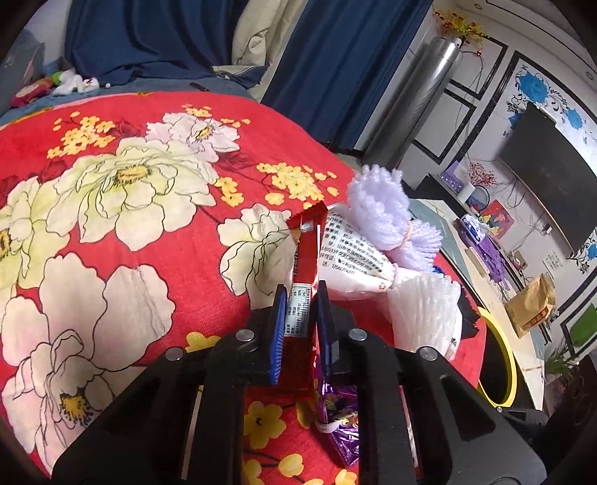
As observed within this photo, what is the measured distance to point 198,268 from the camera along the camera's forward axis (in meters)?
0.141

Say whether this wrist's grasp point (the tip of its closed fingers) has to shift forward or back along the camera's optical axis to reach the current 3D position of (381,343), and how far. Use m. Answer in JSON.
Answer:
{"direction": "back", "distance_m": 0.057}

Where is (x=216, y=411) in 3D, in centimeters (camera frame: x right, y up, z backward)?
(-2.2, -4.5, -4.4)

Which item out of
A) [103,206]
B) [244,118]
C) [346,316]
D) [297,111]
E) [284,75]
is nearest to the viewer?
[346,316]

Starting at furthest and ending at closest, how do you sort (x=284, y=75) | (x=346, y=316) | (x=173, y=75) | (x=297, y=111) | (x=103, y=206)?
(x=297, y=111)
(x=284, y=75)
(x=173, y=75)
(x=103, y=206)
(x=346, y=316)

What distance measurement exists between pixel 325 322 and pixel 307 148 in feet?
1.160

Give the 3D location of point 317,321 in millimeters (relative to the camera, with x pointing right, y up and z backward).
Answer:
(8, -36, -95)

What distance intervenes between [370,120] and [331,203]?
227.8 centimetres

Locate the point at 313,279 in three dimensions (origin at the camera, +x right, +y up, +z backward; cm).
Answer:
(0.8, -2.1, -11.4)

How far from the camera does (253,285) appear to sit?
0.154 metres

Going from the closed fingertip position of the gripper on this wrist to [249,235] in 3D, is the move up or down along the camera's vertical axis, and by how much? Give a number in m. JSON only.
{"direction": "up", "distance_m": 0.037}

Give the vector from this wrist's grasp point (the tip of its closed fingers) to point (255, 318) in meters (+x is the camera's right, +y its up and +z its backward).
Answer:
(-0.018, 0.001, 0.039)

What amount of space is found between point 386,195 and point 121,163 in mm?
241

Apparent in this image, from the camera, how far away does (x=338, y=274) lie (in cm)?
14.4

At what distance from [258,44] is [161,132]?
1334mm

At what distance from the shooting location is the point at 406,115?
185.1 centimetres

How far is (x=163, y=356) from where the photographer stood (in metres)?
0.063

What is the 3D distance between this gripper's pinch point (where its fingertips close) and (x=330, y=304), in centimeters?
3.6

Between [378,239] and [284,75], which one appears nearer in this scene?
[378,239]

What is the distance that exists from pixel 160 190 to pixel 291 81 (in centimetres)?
170.7

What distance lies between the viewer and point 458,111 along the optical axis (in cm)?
166.6

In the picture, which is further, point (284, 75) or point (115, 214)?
point (284, 75)

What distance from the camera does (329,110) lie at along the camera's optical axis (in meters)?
1.807

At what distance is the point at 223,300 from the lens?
0.135m

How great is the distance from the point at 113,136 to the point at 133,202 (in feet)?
0.462

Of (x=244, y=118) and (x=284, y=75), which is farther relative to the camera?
(x=284, y=75)

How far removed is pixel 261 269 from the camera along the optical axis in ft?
0.549
